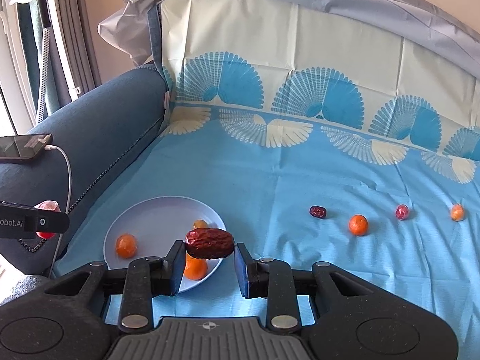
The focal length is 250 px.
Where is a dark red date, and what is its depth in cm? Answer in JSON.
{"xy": [205, 243], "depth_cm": 13.9}
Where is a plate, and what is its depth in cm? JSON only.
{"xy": [160, 220], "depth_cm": 44.3}
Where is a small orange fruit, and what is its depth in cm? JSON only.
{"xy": [358, 225], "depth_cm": 39.1}
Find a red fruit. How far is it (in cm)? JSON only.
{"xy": [317, 211], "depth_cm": 43.5}
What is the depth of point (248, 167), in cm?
56.7
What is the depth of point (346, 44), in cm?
54.3
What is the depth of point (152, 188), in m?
0.514
